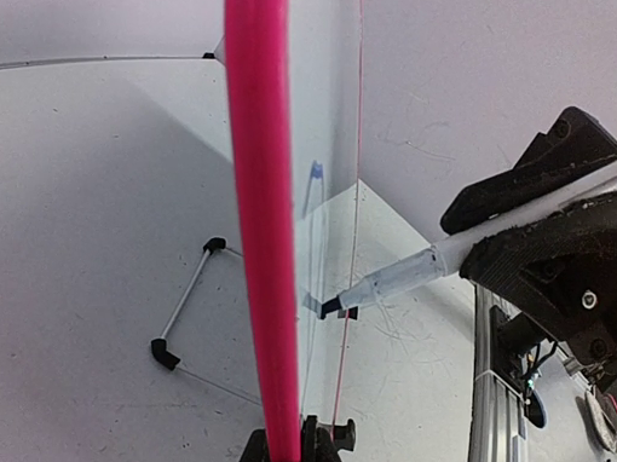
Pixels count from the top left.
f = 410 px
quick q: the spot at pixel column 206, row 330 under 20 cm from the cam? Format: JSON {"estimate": false}
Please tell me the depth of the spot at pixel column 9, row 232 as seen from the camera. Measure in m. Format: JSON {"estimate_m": 0.270}
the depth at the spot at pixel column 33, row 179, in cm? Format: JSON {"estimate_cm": 32.2}
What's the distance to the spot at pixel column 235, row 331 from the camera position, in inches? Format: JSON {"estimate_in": 13.9}
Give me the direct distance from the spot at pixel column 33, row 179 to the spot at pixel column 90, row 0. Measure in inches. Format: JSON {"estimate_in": 12.3}
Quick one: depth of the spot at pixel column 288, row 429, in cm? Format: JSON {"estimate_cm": 6.5}
